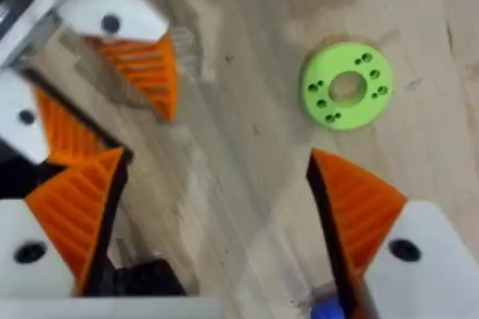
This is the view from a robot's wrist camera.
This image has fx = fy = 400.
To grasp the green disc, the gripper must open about 8.8 cm.
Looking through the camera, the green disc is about 38.2 cm away.
